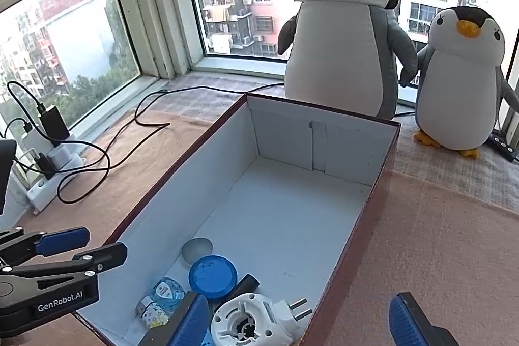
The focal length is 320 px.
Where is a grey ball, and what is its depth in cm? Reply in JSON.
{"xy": [197, 250], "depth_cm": 33.6}
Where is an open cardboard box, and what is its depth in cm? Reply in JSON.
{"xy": [337, 143], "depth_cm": 35.9}
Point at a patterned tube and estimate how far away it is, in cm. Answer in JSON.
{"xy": [154, 314], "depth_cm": 27.6}
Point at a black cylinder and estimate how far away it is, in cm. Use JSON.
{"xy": [246, 284], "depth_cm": 29.9}
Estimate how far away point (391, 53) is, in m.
0.387
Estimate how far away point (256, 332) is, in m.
0.232
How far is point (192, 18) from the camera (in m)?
0.571
